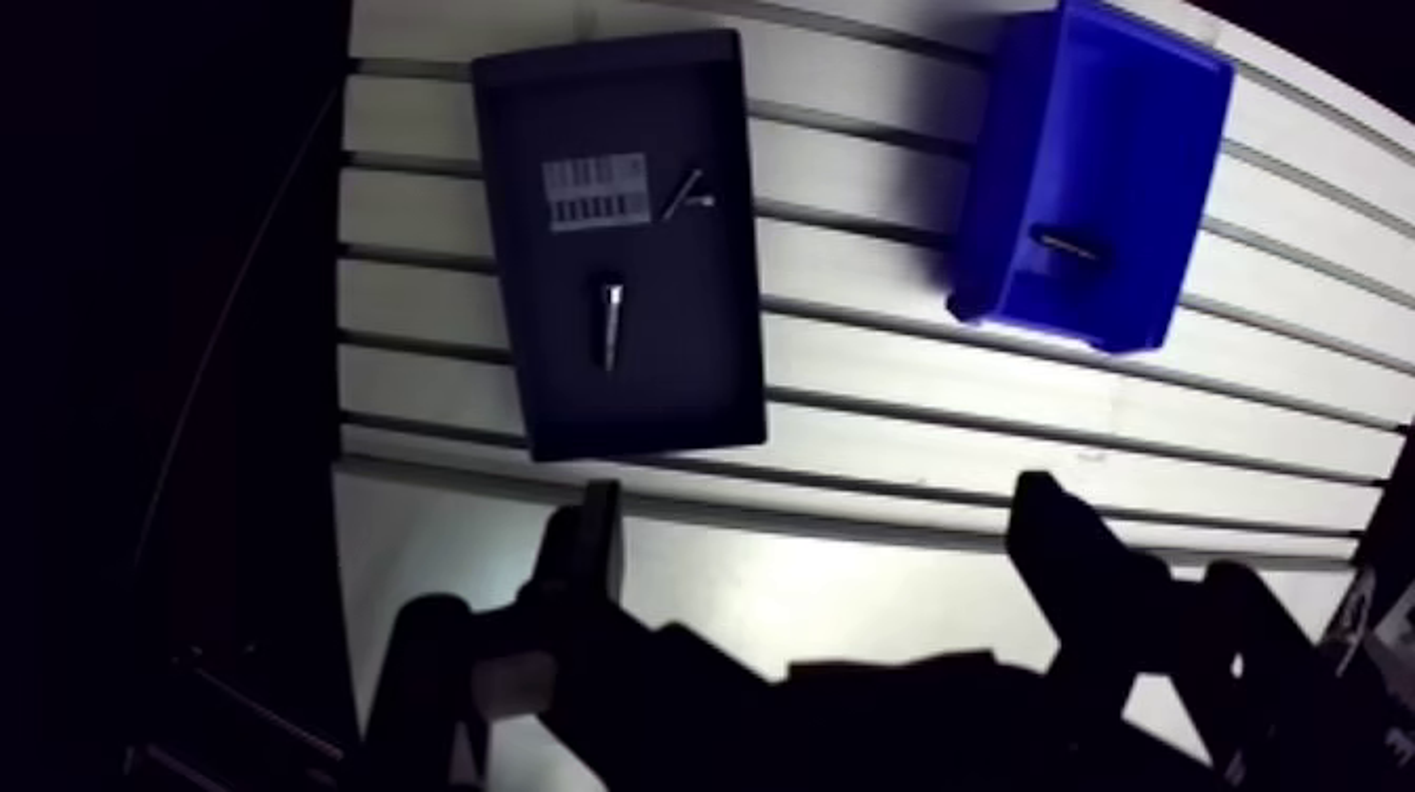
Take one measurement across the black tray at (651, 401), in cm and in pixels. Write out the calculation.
Real size ≈ 12.8 cm
Edges: (496, 261), (754, 234)
Apparent size = √((754 - 496)² + (261 - 234)²) = 259 px
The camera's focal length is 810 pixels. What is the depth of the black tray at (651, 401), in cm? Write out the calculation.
Depth = focal length · real size / apparent size = 810 · 12.8 / 259 = 40.0 cm
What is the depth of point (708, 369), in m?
0.43
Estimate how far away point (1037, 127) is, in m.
0.32
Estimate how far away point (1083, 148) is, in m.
0.39
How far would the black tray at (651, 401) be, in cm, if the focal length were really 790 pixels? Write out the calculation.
Depth = focal length · real size / apparent size = 790 · 12.8 / 259 = 39.0 cm
